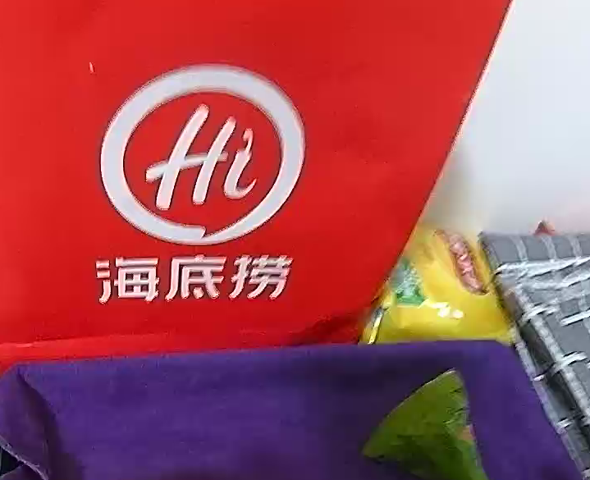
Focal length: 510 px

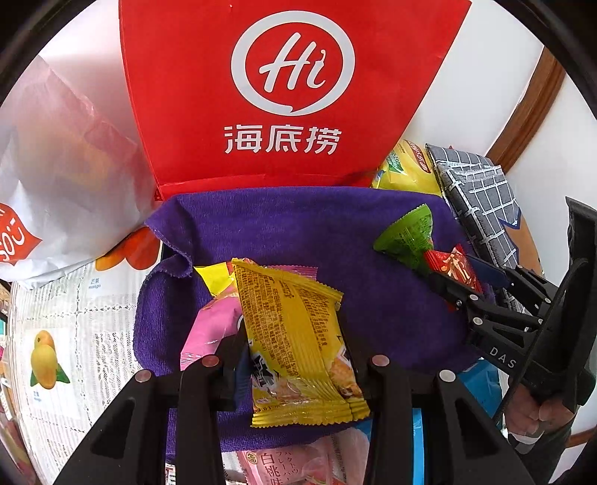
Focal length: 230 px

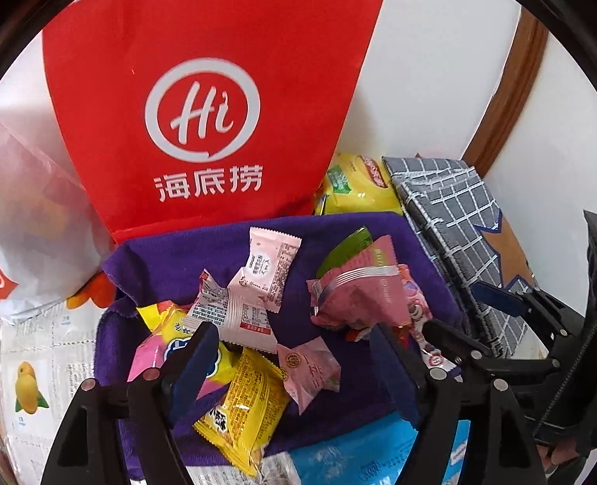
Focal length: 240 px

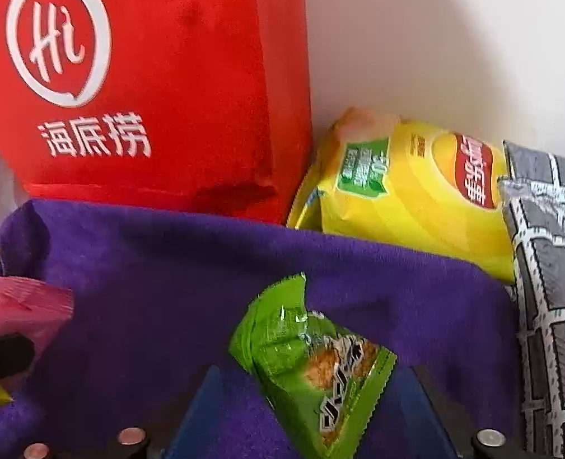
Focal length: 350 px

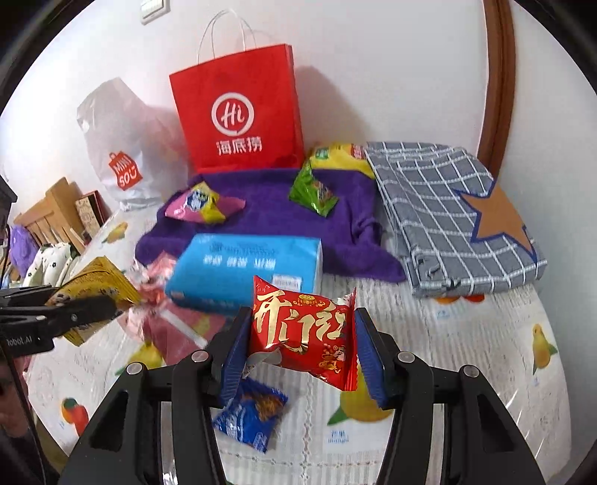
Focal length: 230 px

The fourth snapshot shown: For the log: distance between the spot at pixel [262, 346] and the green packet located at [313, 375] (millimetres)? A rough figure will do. 23 millimeters.
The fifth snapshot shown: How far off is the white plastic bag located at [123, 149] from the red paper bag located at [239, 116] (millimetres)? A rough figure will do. 253 millimeters.
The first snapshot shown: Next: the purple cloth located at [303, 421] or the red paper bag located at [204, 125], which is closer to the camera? The red paper bag.
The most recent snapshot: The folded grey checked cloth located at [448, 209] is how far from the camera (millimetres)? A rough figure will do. 309 millimeters.
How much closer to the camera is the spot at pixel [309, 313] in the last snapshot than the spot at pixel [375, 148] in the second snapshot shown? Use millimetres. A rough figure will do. 82 millimeters.
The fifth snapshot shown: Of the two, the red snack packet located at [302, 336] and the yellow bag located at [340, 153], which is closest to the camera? The red snack packet.
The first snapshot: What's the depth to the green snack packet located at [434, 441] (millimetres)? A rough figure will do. 254 millimeters.
